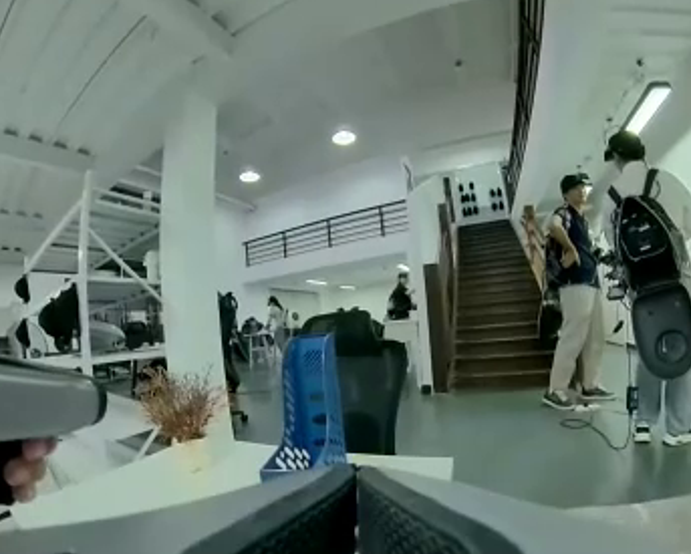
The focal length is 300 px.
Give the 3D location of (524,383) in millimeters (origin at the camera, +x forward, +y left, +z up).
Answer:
(2521, -1723, -988)

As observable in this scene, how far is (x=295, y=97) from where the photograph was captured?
606.4 cm

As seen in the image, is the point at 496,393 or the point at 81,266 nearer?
the point at 81,266

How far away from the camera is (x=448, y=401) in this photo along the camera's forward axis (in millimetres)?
2454

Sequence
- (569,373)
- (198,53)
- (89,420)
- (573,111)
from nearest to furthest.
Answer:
(89,420)
(198,53)
(569,373)
(573,111)

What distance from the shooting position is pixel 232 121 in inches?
250.97

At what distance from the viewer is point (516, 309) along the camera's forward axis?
11.597ft

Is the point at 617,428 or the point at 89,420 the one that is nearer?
the point at 89,420

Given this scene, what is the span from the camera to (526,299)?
3.659 meters

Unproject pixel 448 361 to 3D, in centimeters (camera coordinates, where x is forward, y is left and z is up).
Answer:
(289.1, -104.4, -84.4)

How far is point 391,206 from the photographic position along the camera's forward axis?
7509mm

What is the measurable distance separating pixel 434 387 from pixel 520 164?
3871 mm

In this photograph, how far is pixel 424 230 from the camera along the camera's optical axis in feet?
11.316

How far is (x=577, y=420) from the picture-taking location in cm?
156.8

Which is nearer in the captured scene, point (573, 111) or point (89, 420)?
point (89, 420)

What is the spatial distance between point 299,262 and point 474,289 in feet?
15.892

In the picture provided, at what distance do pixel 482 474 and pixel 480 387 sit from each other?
5.403 feet

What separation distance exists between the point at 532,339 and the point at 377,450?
2.746 m

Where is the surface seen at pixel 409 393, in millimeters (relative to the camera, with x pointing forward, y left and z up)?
(2926, -665, -1195)

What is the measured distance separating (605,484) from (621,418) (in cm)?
86.9

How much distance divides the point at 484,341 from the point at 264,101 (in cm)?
619.0

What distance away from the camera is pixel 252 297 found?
26.379ft

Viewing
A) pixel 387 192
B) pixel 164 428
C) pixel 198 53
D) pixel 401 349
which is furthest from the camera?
pixel 387 192
